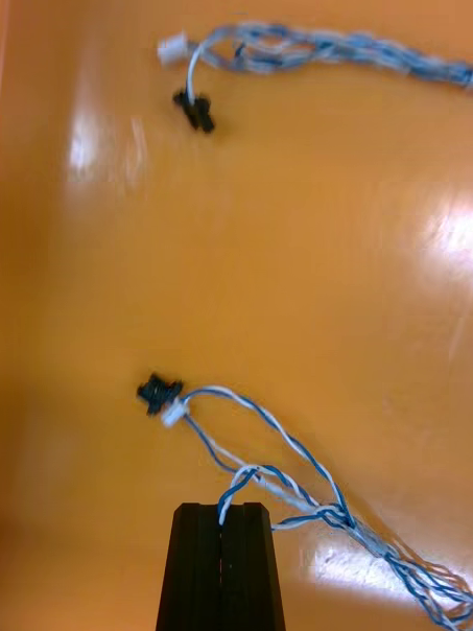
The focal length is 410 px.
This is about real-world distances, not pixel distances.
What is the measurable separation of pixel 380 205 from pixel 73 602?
0.586 feet

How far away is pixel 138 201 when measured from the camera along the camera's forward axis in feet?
0.408

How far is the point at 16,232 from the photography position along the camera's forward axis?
0.125 m

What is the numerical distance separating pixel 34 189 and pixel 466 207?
132 mm

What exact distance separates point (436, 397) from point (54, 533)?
0.143m

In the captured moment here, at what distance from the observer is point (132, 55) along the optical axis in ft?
0.383

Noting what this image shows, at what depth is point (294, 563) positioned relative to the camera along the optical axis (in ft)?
0.495

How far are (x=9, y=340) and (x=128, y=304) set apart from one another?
41mm

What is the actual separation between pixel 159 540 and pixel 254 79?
0.156m

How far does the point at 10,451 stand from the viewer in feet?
0.458

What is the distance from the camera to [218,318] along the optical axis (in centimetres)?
13.2

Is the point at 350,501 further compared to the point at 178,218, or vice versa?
the point at 350,501

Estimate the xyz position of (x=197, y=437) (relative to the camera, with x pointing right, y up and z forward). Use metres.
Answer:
(-0.013, -0.041, 0.140)

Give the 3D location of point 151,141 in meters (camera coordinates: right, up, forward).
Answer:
(-0.025, 0.052, 0.121)

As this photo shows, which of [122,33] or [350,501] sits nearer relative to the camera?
[122,33]

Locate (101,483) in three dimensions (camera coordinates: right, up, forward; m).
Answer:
(-0.047, -0.059, 0.143)

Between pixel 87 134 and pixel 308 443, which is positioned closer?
pixel 87 134

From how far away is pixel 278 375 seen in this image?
136 millimetres

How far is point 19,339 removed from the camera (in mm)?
132

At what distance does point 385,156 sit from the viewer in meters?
0.124

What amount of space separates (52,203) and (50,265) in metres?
0.019
